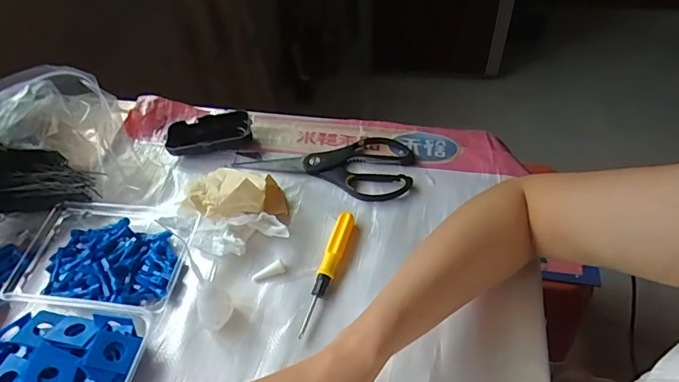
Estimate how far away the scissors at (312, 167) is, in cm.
56.7
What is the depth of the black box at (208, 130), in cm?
59.5
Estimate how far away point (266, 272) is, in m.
0.47
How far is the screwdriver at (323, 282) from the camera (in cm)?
46.2
